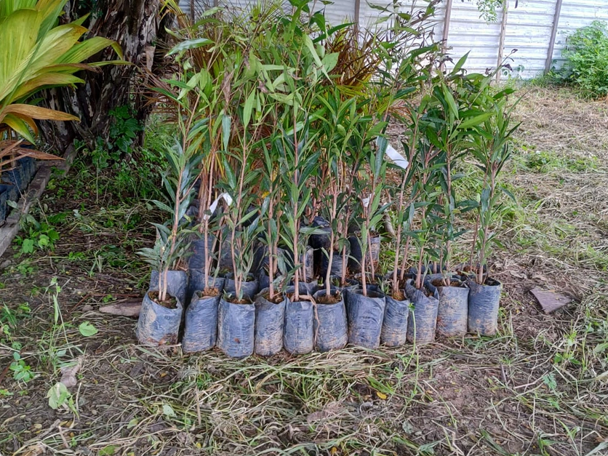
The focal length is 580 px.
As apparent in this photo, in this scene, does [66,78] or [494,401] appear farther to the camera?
[66,78]

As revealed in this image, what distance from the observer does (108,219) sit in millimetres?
2538

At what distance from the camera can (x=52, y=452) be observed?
131cm

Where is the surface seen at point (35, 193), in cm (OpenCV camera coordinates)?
(-118, -15, 259)

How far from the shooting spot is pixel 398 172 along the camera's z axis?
82.7 inches

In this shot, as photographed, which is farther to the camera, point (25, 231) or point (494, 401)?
point (25, 231)

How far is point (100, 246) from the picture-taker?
7.56 feet

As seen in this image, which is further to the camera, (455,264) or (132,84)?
(132,84)

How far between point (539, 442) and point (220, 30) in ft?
4.64

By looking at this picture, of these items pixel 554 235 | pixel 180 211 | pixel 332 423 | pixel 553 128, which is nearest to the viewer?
pixel 332 423

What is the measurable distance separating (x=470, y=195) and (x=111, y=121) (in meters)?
2.02

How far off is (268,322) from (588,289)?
1337mm

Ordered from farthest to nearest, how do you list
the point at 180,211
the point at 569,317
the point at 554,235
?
the point at 554,235, the point at 569,317, the point at 180,211

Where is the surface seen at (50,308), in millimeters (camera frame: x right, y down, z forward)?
(-807, 255, 1877)

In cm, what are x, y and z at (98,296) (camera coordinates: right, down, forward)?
(-69, 23, 197)

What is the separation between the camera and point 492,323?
185 cm

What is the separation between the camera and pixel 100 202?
8.92ft

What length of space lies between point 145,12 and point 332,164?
66.5 inches

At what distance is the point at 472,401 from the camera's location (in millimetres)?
1557

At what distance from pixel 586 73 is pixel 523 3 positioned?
126 cm

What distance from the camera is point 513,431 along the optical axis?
4.78 ft

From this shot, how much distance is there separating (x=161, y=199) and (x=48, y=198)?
0.50 meters

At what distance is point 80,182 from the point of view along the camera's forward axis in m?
2.84
